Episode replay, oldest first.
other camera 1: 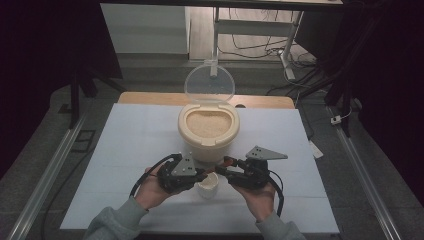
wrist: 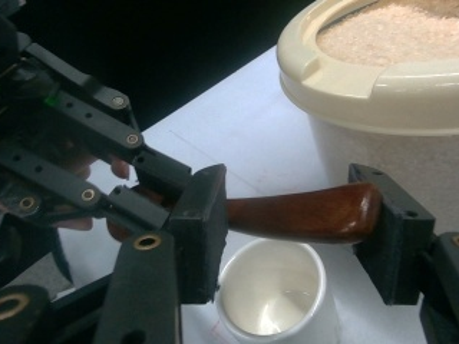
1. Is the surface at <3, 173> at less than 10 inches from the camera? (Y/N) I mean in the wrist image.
Y
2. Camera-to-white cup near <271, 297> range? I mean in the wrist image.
~8 inches
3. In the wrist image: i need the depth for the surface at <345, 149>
~7 inches
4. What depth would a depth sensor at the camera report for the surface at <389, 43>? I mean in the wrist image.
~7 inches
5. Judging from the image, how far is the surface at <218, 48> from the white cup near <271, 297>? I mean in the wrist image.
~41 inches
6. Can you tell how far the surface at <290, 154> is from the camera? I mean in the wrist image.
~14 inches
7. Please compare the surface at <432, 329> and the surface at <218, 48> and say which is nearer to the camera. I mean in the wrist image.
the surface at <432, 329>
